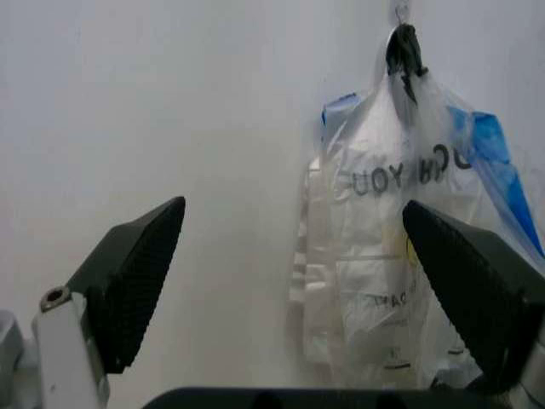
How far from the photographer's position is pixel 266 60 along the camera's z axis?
415 millimetres

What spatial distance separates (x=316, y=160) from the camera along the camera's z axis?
0.45 m

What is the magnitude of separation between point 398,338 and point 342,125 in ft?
0.91

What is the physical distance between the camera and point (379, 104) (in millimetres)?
438

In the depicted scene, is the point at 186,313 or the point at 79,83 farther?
the point at 186,313

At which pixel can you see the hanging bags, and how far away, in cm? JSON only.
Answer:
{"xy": [392, 256], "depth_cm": 43.3}

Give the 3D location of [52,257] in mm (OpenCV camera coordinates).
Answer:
(-323, 57, 399)

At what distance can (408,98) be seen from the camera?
16.99 inches

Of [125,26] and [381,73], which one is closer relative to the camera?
[125,26]

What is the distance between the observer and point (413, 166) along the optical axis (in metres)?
0.44

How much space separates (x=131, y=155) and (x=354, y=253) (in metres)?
0.36

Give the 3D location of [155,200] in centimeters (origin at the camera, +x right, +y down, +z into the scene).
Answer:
(-17.7, -0.6, 41.7)

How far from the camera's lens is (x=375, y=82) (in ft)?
1.51

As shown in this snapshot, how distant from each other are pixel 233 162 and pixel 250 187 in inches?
1.60

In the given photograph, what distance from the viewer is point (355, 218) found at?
0.44m

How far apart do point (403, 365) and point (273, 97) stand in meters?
0.39

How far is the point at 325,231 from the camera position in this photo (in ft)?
1.47
